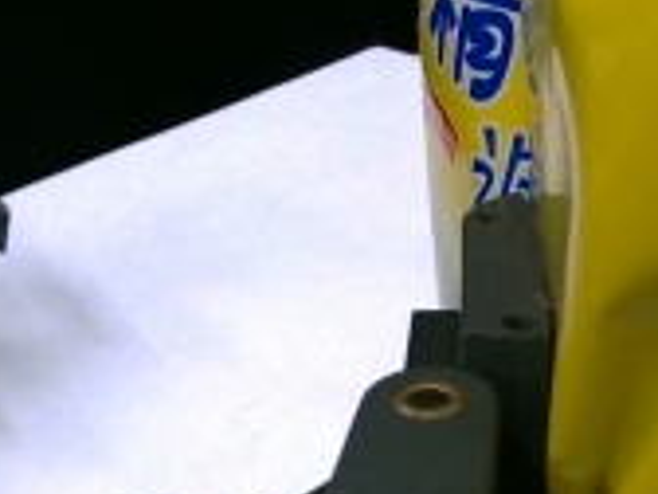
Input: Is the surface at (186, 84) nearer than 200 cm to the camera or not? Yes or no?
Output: yes
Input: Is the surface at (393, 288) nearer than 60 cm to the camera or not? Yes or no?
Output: yes
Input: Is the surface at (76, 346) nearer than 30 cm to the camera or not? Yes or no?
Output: no
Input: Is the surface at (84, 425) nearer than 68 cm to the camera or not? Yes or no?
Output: yes
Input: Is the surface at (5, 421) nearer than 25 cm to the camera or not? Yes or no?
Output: no
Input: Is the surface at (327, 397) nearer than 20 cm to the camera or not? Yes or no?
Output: no
